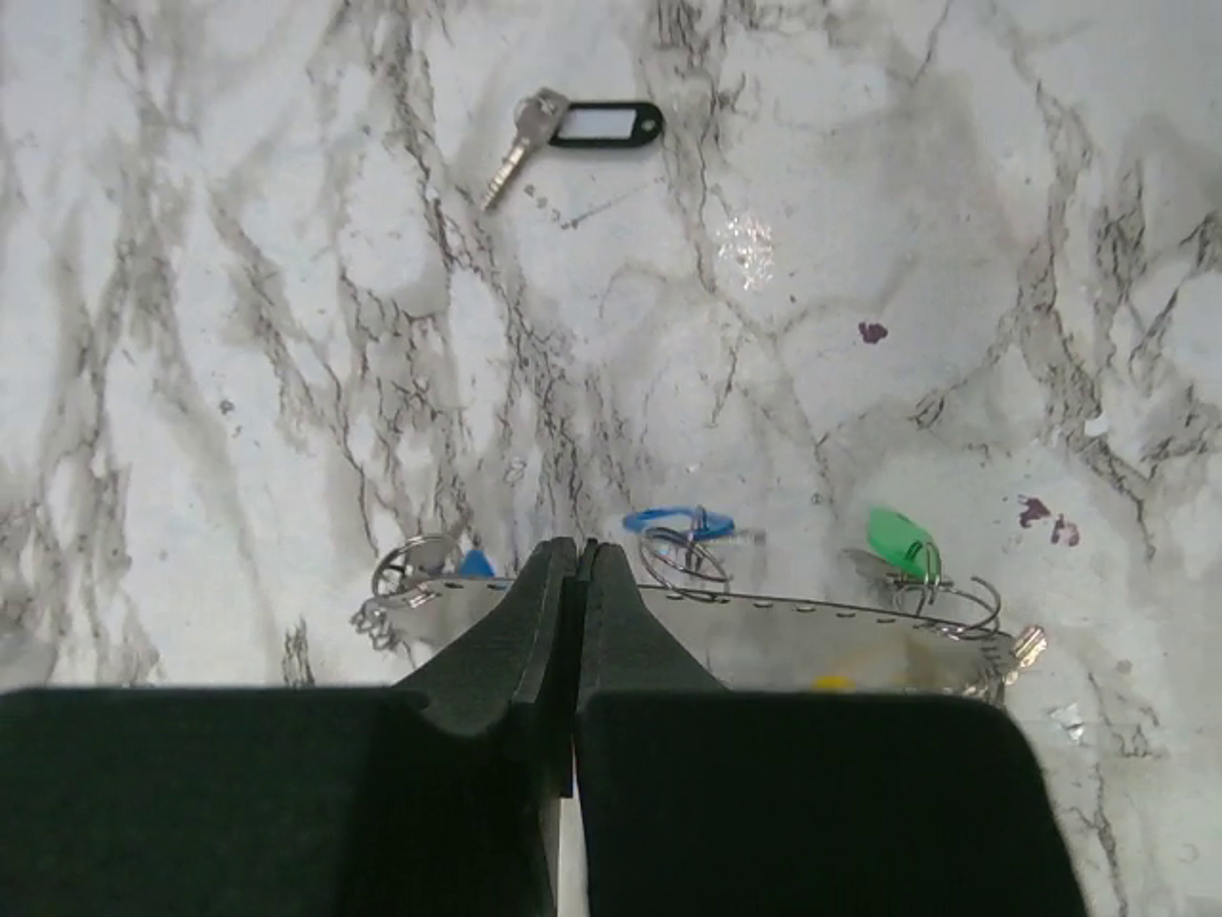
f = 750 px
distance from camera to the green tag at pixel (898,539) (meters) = 0.253
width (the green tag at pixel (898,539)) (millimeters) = 16
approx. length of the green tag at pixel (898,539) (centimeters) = 2.4
